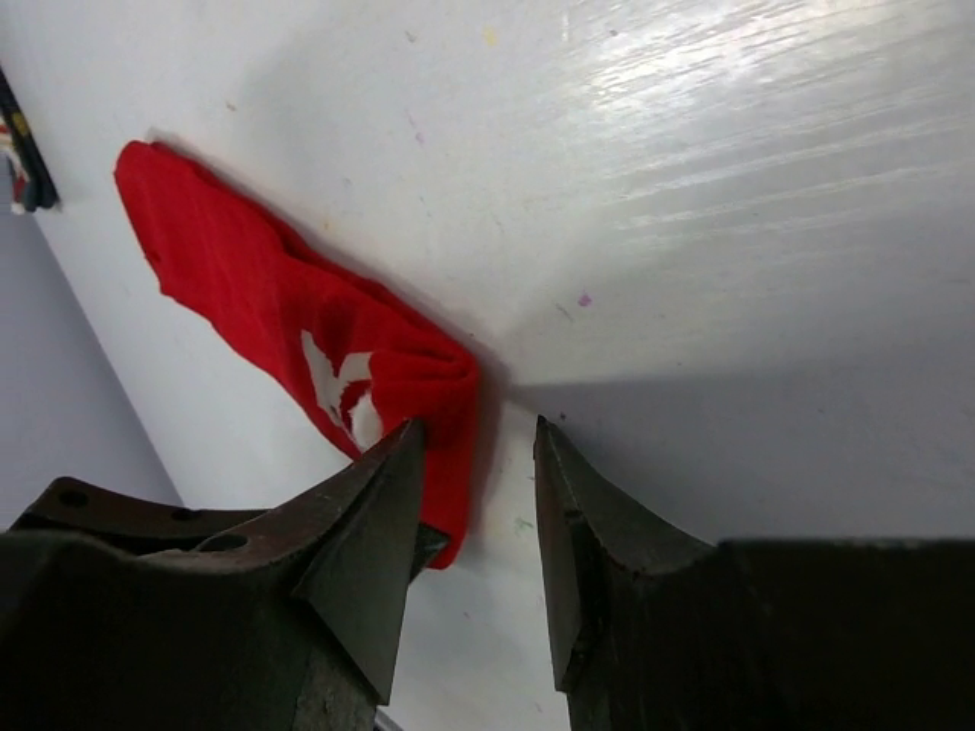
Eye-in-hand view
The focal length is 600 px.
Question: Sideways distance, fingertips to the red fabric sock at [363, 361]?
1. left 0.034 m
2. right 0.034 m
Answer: 1.

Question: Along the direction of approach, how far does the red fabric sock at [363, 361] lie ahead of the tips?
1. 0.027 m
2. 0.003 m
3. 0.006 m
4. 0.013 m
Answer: 1.

